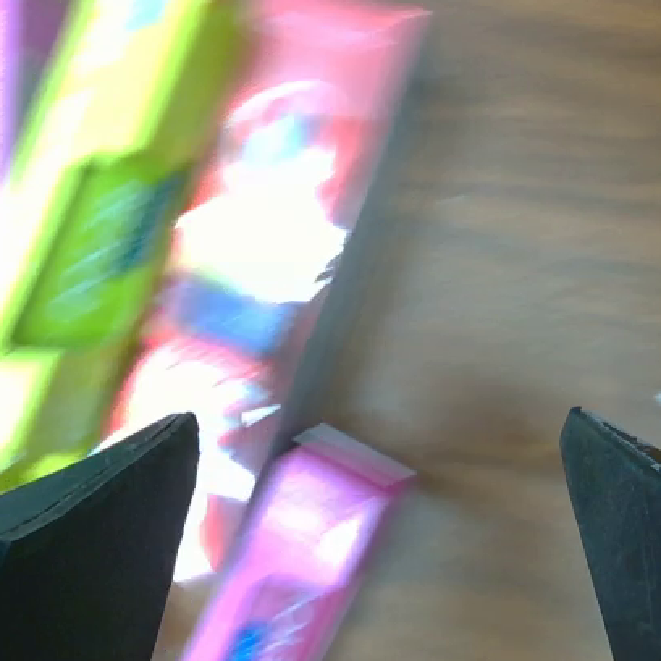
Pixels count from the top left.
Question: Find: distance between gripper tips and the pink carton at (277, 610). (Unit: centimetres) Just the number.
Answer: 10.1

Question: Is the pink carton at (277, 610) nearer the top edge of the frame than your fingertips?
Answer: no

